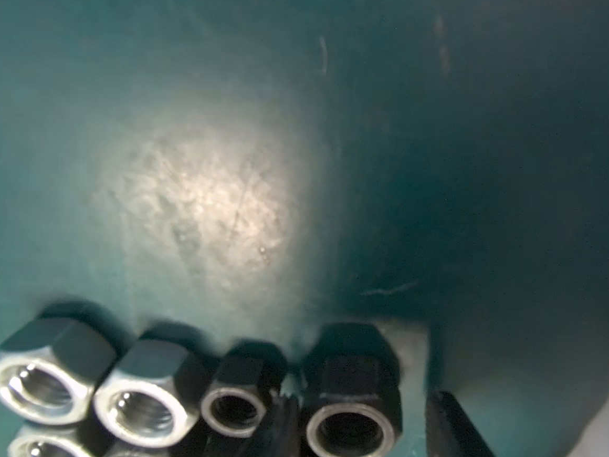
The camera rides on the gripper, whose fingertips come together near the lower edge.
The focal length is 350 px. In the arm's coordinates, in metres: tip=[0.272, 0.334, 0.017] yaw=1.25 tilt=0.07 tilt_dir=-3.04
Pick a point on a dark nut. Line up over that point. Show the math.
Dark nut: pixel (52, 362)
Spot straight below the gripper: (355, 430)
Error right in the picture ≈ -0.072 m
Error up in the picture ≈ 0.023 m
Picture right, in the arm's axes = (cos(yaw), sin(yaw)) = (cos(1.25), sin(1.25)) = (0.315, 0.949)
Picture up, in the arm's axes = (-sin(yaw), cos(yaw)) = (-0.949, 0.315)
Move = error right × picture right + error up × picture up = -0.072 × (0.315, 0.949) + 0.023 × (-0.949, 0.315) = (-0.045, -0.061) m
New position = tip + move = (0.272, 0.334) + (-0.045, -0.061) = (0.227, 0.273) m
Distance to move = √((-0.045)² + (-0.061)²) = 0.076 m
Lined up already (within 0.02 m)? 0.076 ≥ 0.02, so no
